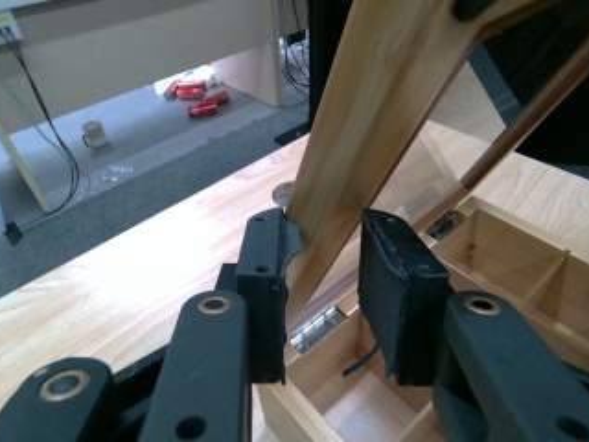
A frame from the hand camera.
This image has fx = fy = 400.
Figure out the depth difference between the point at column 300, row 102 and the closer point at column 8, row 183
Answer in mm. 423 mm
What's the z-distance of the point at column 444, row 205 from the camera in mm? 312 mm
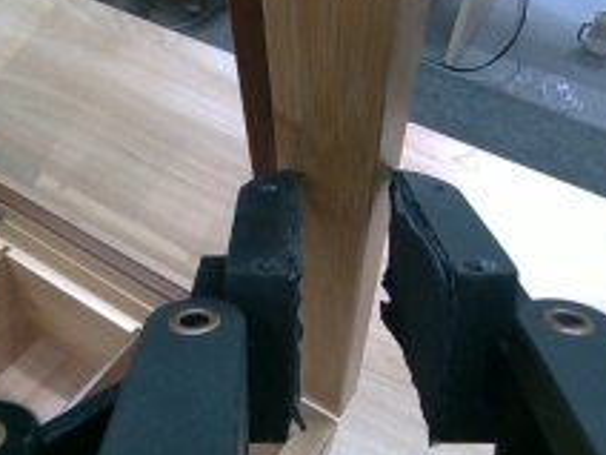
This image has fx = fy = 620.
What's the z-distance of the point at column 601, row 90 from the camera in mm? 1674 mm
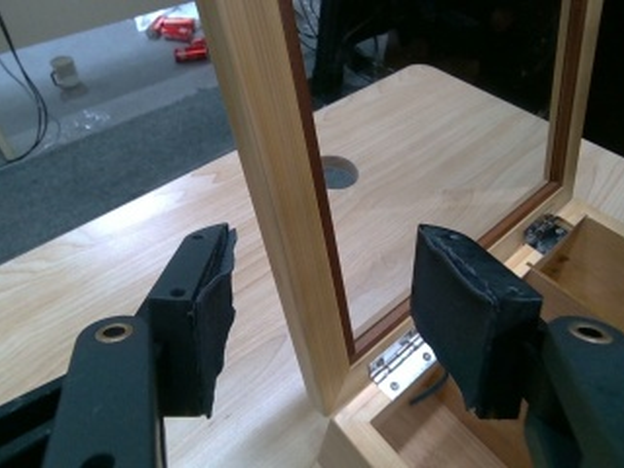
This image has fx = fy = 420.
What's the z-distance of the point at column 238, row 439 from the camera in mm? 245 mm
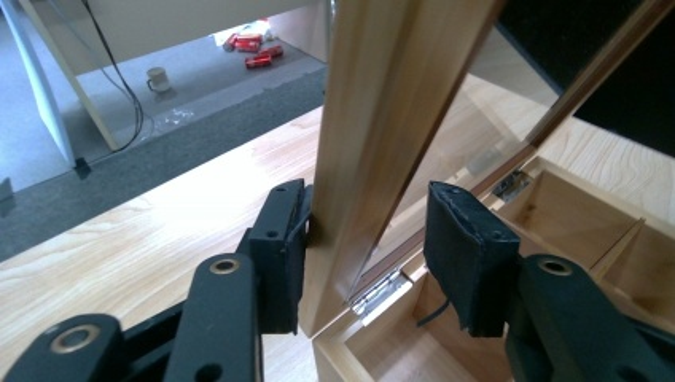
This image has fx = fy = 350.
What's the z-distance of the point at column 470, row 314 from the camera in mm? 77 mm
